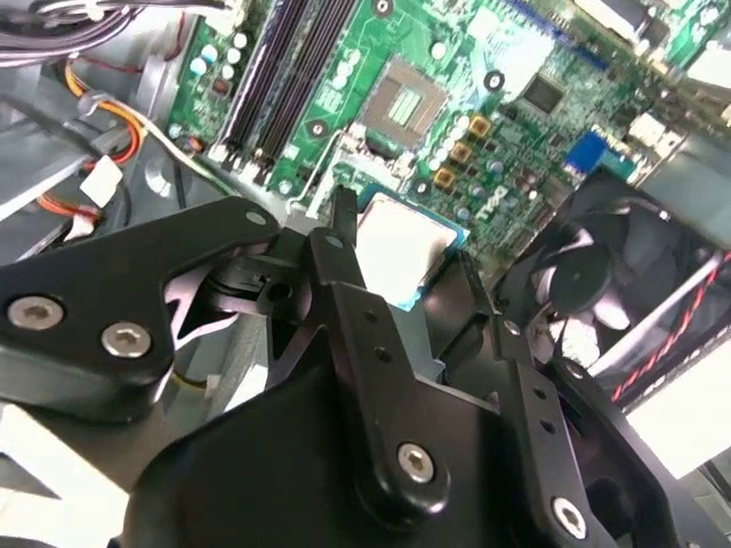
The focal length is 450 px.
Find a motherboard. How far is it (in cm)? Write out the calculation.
Location: (468, 111)
Edge pixels: (173, 137), (683, 137)
Size in the image = 683 - 173 = 510 px
Actual size ~ 28.7 cm
Distance = focal length * actual size / size in the image = 450 * 28.7 / 510 = 25.3 cm
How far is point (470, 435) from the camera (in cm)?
8.2
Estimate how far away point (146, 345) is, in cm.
6.4
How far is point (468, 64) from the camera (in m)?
0.253
